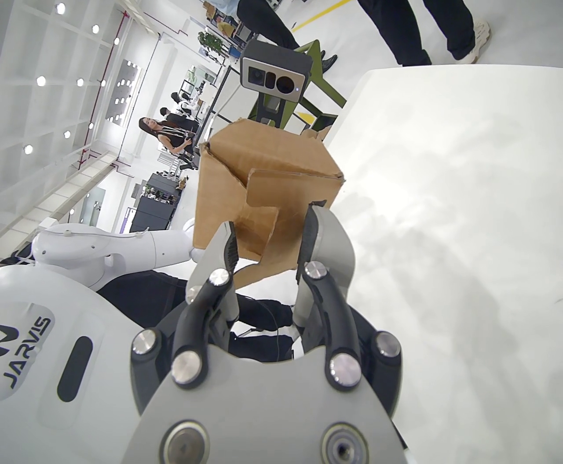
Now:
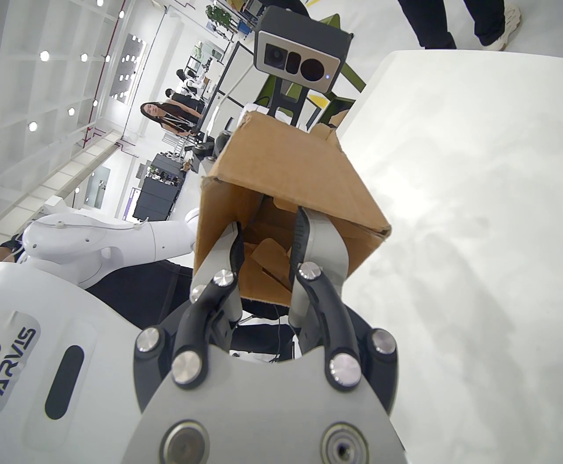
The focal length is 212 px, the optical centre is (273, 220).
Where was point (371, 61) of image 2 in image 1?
[352, 80]
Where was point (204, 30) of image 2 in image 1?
[197, 55]
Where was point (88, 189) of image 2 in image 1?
[82, 210]
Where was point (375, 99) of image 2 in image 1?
[355, 113]
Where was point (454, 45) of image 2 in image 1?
[429, 61]
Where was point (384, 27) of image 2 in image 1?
[365, 48]
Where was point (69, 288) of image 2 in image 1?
[79, 287]
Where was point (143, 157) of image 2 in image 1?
[139, 178]
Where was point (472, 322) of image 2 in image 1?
[451, 305]
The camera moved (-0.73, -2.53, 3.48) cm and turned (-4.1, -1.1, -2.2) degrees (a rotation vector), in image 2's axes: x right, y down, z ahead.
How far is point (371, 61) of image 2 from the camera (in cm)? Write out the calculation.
In image 1: (352, 80)
Lens distortion: too large to triangulate
Estimated depth ~ 153.8 cm
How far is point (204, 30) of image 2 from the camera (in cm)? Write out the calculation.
In image 1: (197, 55)
Lens distortion: too large to triangulate
Estimated depth ~ 484.6 cm
